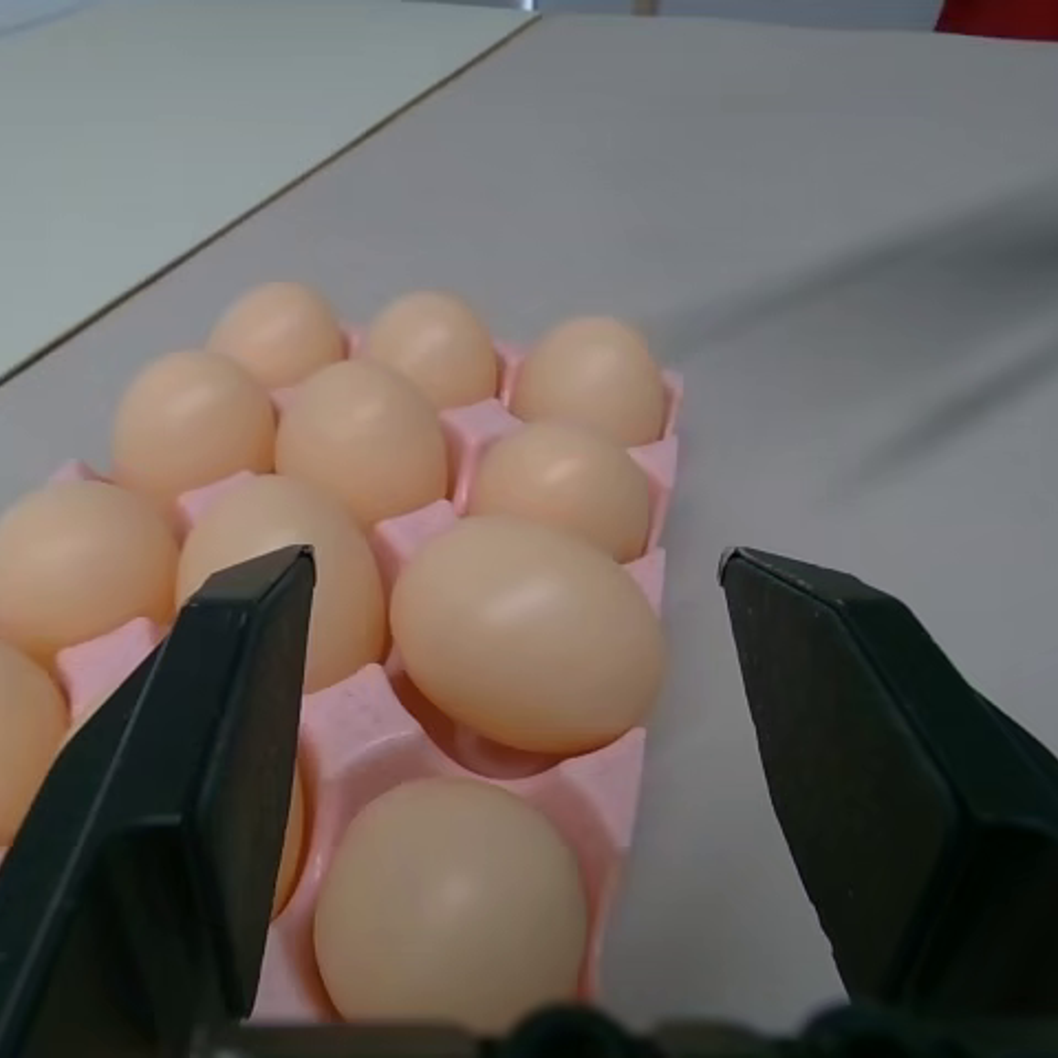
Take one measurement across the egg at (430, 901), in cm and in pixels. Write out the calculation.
Actual size ≈ 3.6 cm
Endpoints: (323, 891), (586, 916)
Apparent size = √((586 - 323)² + (916 - 891)²) = 264 px
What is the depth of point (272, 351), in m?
0.227
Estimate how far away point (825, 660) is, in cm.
7.9
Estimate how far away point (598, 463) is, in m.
0.173
